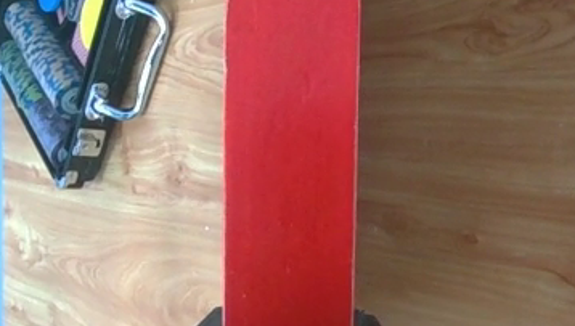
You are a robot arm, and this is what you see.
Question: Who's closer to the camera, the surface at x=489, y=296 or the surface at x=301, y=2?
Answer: surface at x=301, y=2

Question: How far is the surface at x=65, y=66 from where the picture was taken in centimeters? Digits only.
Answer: 64.0

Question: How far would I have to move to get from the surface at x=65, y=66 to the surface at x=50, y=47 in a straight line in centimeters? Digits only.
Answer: 3.6

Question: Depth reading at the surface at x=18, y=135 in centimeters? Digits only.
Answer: 82.8

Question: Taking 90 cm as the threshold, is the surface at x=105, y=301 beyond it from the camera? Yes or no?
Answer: no

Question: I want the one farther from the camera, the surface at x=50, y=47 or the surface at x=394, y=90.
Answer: surface at x=50, y=47

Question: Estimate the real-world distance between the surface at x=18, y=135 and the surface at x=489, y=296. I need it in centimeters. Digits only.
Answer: 65.4

